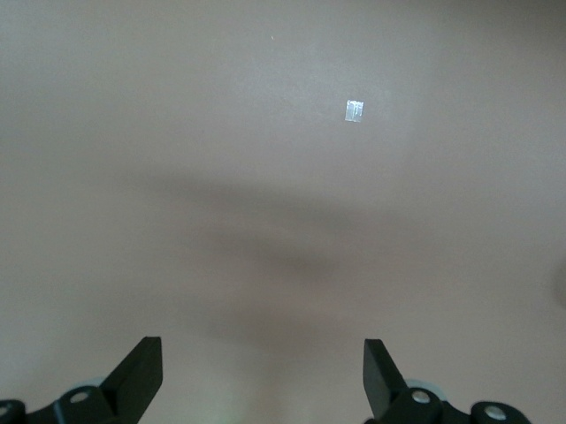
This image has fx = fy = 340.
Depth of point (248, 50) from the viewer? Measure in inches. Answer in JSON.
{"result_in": 19.8}

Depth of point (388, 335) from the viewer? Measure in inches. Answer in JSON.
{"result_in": 24.2}

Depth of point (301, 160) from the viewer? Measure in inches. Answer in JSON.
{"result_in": 21.3}

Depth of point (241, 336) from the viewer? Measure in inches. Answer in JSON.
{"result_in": 24.8}

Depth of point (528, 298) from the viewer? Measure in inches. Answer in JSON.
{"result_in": 23.2}

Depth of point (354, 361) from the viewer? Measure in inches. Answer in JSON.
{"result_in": 25.0}

